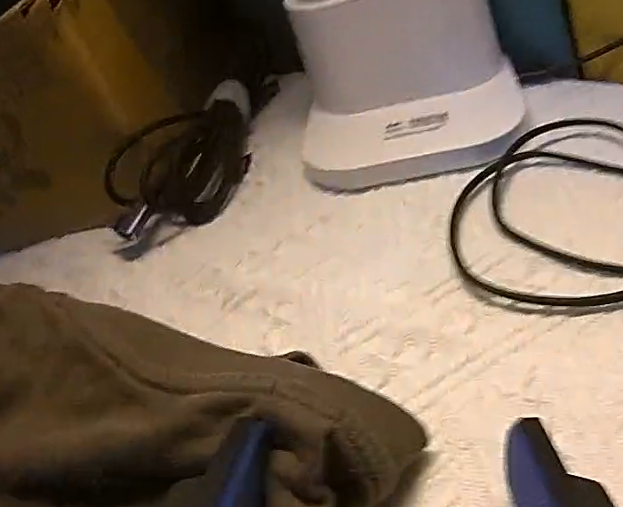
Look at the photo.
Report the depth difference of the spot at pixel x=89, y=38 with respect to the spot at pixel x=556, y=221. In centimetres, please. Tell me briefly.
Roughly 4.5 cm.
please estimate depth for the spot at pixel x=364, y=400
In centimetres, please. Tell me briefly.
Roughly 12.9 cm from the viewpoint.
What's the distance to the spot at pixel x=364, y=410 from the camera position? In centimetres, please. Answer in a sentence.
Its depth is about 12.7 cm.
